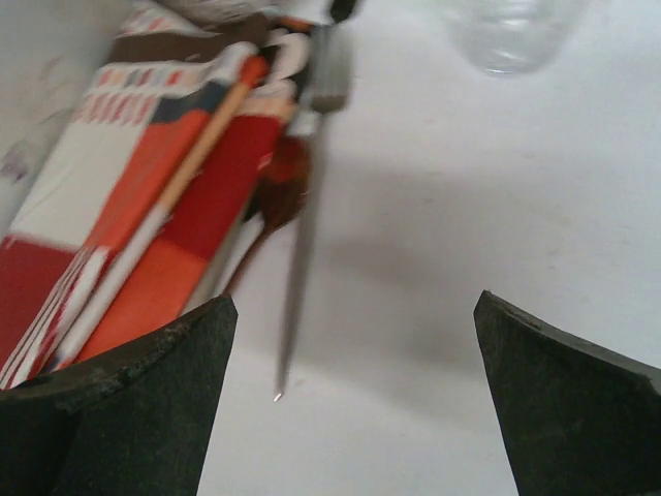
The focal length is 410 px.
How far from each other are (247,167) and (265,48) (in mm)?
94

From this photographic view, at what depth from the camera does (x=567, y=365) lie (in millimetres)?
84

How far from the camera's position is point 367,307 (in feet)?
0.693

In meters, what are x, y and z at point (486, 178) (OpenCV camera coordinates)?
(0.084, -0.038, 0.216)

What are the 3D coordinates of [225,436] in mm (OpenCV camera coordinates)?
(-55, 97, 208)

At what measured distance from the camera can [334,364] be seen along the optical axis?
0.207 metres

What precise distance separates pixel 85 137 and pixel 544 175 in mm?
308

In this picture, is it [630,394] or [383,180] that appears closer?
[630,394]

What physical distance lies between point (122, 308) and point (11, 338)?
0.249ft

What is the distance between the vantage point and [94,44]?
13.02 inches

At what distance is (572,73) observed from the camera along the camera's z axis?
0.728 feet

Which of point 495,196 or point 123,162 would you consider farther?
point 123,162

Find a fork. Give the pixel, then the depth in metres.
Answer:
(318,155), 0.247 metres

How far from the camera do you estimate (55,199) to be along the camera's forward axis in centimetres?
27.8

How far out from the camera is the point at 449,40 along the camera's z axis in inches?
9.76

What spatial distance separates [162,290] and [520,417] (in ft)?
0.586

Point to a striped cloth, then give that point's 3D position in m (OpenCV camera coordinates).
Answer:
[135,197], at (-0.114, -0.030, 0.234)

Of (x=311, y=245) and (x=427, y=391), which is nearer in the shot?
(x=427, y=391)

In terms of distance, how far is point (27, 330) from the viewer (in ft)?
0.751
